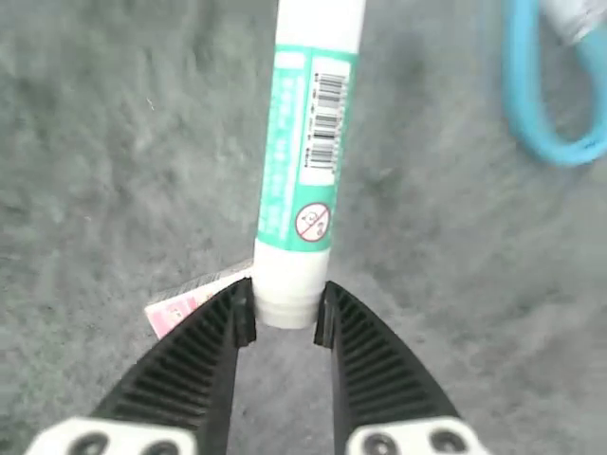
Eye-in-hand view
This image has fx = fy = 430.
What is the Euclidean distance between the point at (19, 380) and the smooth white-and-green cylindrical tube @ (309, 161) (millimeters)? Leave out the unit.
181
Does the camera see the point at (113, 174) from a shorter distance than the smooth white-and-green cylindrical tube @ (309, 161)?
No
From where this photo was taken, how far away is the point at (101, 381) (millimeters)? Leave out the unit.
199
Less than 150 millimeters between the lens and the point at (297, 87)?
Yes
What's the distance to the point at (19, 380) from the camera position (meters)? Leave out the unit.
0.196
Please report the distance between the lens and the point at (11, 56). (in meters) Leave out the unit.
0.165
